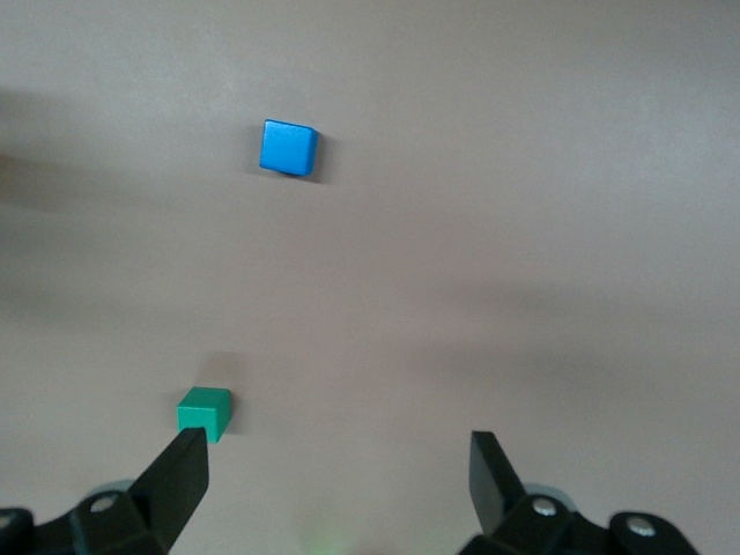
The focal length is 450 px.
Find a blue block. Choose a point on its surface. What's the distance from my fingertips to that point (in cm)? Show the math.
Where the fingertips would meet: at (343, 442), depth ≈ 16.4 cm
Blue block: at (289, 143), depth ≈ 46.4 cm
Forward = object depth − fingertip depth = 46.4 − 16.4 = 30.0 cm
Right of the fingertips ≈ -7.6 cm
Down from the fingertips ≈ -20.0 cm
Straight-line distance = √(forward² + right² + down²) = √(30.0² + (-7.6)² + (-20.0)²) = 36.8 cm
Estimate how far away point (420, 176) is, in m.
0.52
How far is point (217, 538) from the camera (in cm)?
64.2
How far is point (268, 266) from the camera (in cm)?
54.6
